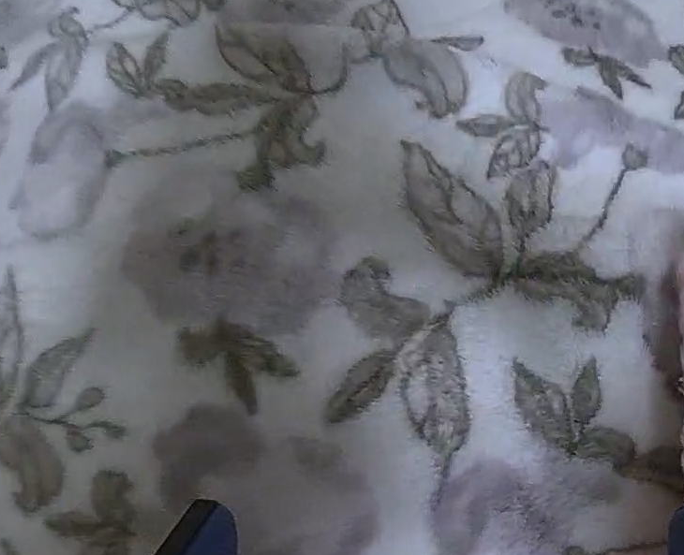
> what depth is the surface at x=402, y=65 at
Somewhere near 0.203 m.
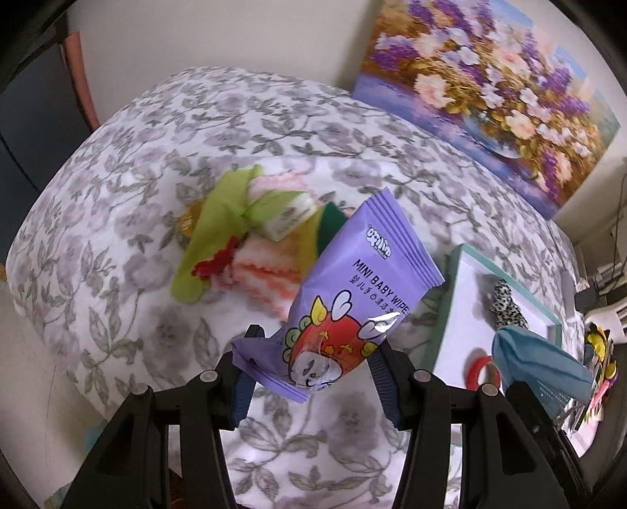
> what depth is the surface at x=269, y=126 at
Somewhere near 0.337 m.
